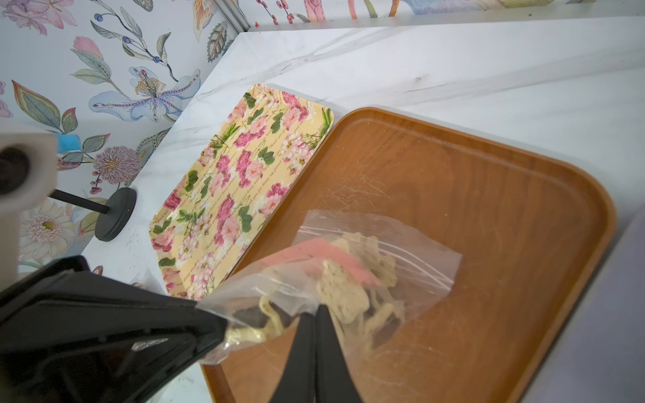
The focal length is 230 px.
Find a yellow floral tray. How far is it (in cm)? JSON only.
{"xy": [209, 220], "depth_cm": 32.3}
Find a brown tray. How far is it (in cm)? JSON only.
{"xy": [516, 209], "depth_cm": 16.1}
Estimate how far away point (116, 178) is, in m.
0.551
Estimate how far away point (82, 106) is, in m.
0.469
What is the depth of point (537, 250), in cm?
14.7
